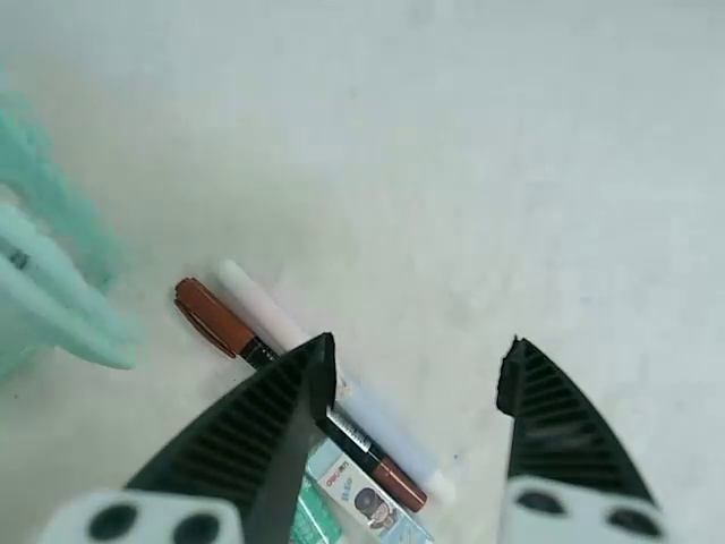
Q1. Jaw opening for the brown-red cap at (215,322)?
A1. 1.6cm

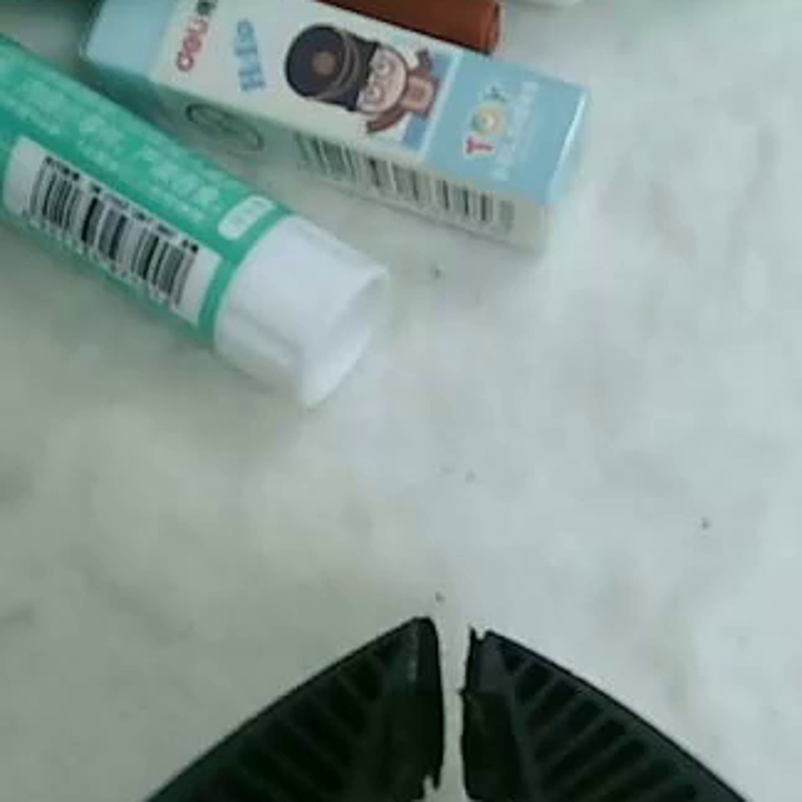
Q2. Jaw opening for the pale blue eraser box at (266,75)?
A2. 2.2cm

